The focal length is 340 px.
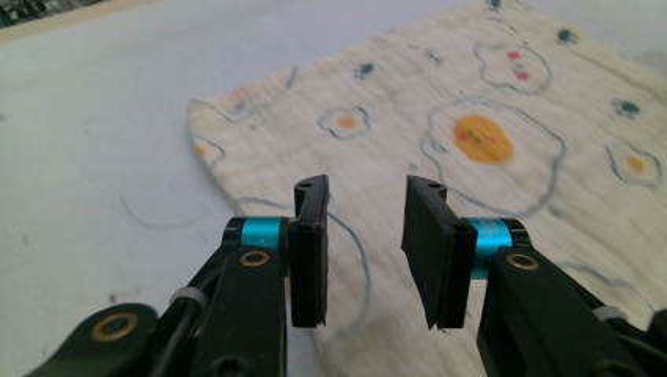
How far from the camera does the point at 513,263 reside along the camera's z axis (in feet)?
0.224

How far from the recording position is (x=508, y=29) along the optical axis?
0.260 meters

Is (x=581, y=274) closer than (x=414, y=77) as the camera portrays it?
Yes

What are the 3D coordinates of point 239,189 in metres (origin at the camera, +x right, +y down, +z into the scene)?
(-0.047, 0.000, 0.170)

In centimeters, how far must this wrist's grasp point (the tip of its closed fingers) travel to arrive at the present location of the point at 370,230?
4.6

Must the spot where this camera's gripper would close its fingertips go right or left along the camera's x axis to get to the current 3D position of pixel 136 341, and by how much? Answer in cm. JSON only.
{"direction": "left", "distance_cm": 3.9}

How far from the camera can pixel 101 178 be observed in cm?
17.3

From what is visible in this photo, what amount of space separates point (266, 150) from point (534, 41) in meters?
0.214

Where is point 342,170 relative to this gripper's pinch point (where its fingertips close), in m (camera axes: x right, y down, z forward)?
(-0.005, -0.017, 0.064)

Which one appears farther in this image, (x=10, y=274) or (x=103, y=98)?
(x=103, y=98)

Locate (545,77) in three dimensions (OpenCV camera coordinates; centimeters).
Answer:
(14.0, -7.4, 22.5)

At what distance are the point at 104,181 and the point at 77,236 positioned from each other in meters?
0.031

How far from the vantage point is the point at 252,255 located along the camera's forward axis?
0.233ft

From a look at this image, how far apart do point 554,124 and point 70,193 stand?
265 mm

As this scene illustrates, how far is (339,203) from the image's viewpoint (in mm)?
165

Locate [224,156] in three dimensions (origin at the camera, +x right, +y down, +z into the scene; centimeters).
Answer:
(-5.8, -1.7, 18.2)

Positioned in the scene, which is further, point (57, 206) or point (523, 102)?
point (523, 102)

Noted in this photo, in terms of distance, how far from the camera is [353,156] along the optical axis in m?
0.183

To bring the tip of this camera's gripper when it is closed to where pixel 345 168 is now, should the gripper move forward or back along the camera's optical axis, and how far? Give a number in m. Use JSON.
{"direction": "forward", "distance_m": 0.064}

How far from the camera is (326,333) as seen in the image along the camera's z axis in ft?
0.429

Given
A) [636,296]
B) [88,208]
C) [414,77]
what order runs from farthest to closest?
[414,77], [88,208], [636,296]

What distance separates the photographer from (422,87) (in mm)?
217

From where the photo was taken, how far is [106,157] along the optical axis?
181 millimetres

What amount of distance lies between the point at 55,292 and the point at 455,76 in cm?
24.3

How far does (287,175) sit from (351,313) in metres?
0.076

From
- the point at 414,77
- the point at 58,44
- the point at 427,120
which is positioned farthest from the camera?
the point at 58,44

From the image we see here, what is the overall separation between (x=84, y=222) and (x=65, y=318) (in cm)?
4.5
